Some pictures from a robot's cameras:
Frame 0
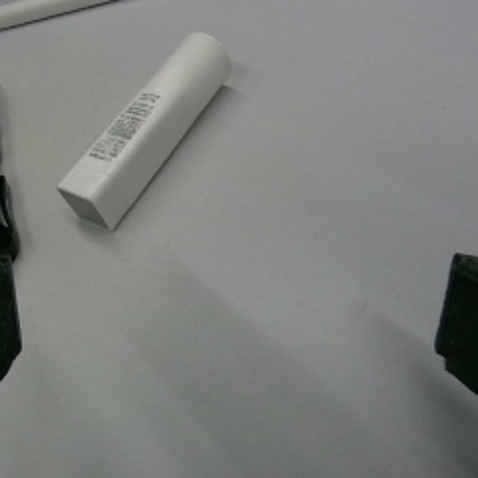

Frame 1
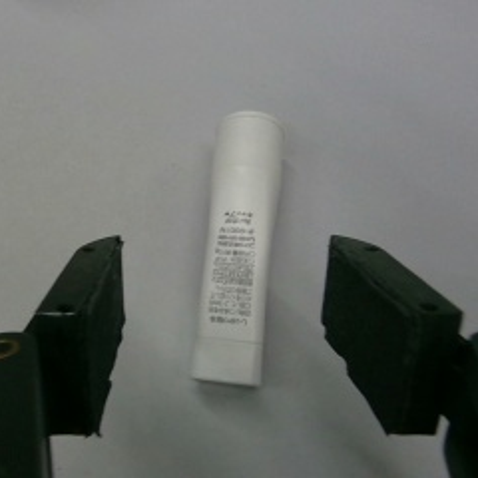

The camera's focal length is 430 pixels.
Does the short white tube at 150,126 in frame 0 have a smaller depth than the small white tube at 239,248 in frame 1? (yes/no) No
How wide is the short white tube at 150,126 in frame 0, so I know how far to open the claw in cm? 2.4 centimeters
